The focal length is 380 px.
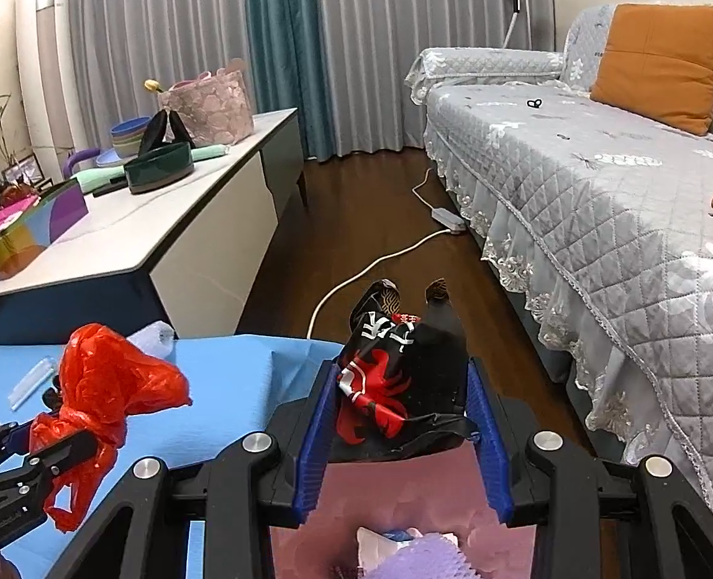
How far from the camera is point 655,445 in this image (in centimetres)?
27.4

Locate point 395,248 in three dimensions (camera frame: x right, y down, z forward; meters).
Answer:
(0.117, -0.123, 1.150)

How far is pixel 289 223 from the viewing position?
1.43m

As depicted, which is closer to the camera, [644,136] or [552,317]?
[552,317]

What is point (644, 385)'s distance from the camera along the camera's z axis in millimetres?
309

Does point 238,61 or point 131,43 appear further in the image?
point 131,43

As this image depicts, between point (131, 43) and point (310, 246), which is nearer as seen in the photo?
point (310, 246)

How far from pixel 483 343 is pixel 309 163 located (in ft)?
5.52

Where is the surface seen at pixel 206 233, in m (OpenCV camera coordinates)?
(-0.230, -0.082, 0.547)

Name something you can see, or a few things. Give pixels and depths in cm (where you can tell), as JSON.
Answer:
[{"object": "white cable", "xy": [389, 256]}, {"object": "red bag", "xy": [104, 387], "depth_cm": 18.6}, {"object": "grey quilted sofa", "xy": [681, 219], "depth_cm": 27.6}, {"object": "white cabinet", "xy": [166, 219], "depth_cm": 46.4}]

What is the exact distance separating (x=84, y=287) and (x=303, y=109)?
1.86 meters

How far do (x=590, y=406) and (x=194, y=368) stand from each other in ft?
1.68

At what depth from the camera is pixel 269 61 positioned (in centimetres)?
176.8

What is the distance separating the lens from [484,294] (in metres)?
0.90

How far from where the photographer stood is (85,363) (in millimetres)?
182

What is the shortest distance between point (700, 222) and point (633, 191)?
97 millimetres

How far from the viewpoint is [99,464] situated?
0.18 m

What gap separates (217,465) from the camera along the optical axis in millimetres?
68
